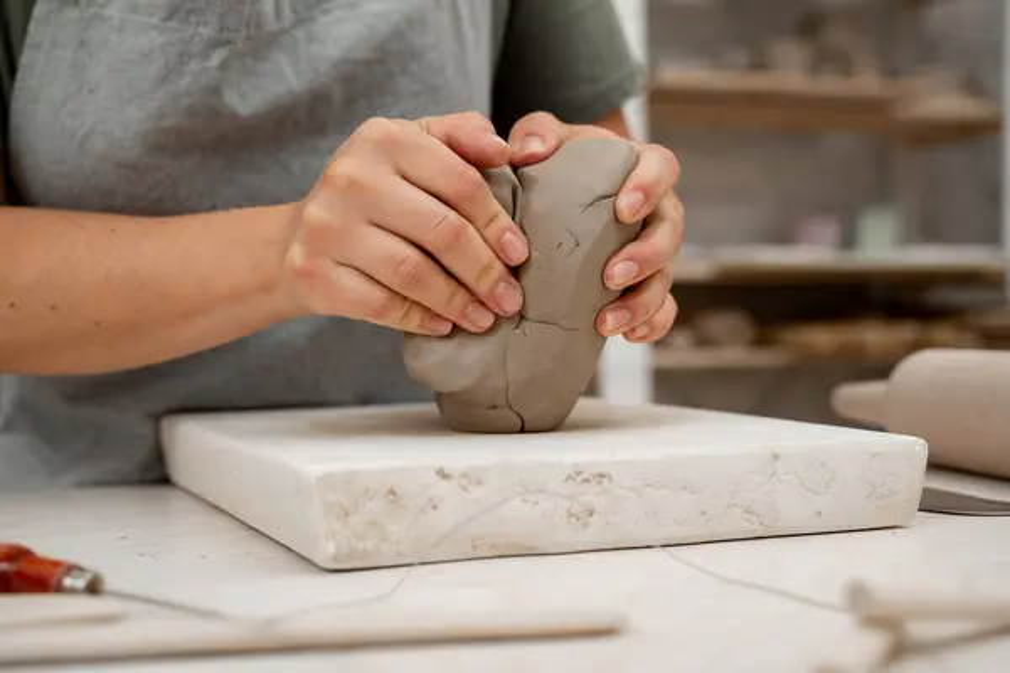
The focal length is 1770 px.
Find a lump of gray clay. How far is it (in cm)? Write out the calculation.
Position in the image: (552, 293)
Edge pixels: (478, 431), (610, 138)
Span in the image = √((610 − 478)² + (431 − 138)²) = 321 px
Actual span ≈ 14.5 cm
Distance from the camera = focal length × actual span / span in the image = 1770 × 14.5 / 321 = 80.0 cm
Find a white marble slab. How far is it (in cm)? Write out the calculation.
Position in the image: (539, 480)
Edge pixels: (175, 480), (916, 480)
Span in the image = 916 − 175 = 741 px
Actual span ≈ 30.7 cm
Distance from the camera = focal length × actual span / span in the image = 1770 × 30.7 / 741 = 73.3 cm
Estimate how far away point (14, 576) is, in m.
0.642
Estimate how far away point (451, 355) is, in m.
0.798
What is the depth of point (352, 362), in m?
0.984
